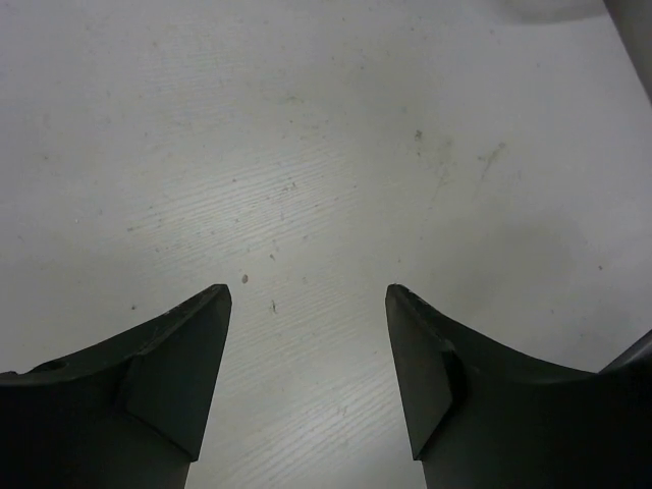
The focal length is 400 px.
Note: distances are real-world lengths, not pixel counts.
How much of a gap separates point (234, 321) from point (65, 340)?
96 mm

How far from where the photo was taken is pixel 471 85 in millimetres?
386

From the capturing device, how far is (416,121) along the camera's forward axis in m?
0.351

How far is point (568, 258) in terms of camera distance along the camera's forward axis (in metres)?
0.393

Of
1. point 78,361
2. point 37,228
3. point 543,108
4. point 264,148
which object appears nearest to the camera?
point 78,361

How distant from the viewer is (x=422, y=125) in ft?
1.156

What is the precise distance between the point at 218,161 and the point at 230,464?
0.197m

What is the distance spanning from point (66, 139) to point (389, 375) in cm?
26.9

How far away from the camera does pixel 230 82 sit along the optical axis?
0.291m

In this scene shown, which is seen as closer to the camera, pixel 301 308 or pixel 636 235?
pixel 301 308

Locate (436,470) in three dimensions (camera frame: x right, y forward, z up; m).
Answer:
(0.027, 0.089, -0.050)

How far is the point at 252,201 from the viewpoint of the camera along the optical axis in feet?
0.919

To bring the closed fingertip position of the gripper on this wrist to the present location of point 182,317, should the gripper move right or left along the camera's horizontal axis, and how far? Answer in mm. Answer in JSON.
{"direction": "left", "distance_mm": 32}

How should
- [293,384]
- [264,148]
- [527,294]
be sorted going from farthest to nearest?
1. [527,294]
2. [264,148]
3. [293,384]

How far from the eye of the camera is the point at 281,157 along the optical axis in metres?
0.295

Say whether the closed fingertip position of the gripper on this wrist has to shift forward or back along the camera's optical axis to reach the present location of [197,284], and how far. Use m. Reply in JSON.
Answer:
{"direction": "forward", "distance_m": 0.106}

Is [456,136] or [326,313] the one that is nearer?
[326,313]

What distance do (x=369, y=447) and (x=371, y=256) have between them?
138 mm

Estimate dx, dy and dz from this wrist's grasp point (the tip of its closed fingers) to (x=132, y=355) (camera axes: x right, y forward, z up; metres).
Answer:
(-0.034, -0.068, -0.005)

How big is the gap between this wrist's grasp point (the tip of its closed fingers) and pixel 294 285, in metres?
0.132

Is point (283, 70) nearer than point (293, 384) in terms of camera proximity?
No

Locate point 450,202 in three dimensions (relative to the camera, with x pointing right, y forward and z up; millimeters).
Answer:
(116, 348, 42)

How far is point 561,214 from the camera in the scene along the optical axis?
0.401m

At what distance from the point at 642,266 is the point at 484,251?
0.227m

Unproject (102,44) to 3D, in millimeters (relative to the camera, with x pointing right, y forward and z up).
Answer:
(-144, 262, 137)

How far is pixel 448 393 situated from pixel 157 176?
0.776ft

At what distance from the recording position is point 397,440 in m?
0.288
